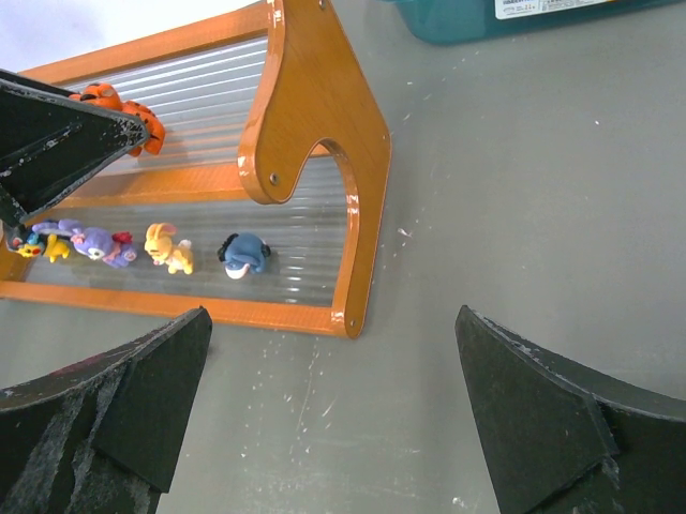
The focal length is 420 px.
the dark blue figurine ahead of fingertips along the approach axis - 0.148 meters
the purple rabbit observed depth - 0.406 meters
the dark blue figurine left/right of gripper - left
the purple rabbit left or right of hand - left
